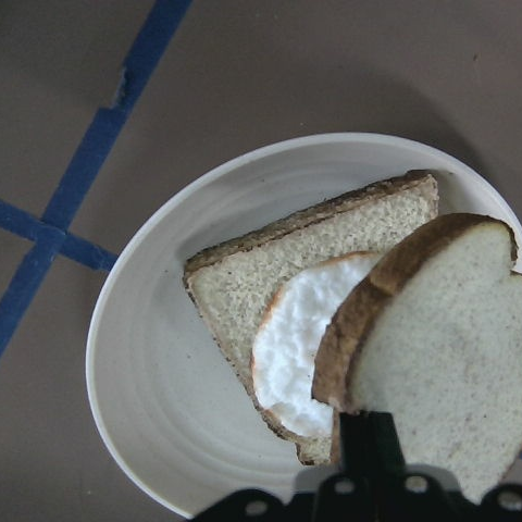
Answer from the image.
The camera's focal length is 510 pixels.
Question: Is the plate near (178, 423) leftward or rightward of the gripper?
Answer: Compared with the jaws, the plate is off to the left.

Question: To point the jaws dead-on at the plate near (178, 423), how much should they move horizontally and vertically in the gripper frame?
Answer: To center the plate near (178, 423) on the tool axis, the gripper moves 3.1in to the left and 0.9in down.

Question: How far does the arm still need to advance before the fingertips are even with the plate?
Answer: Along the gripper's pointing direction, the plate lies ahead of the fingertips by 2.7in.

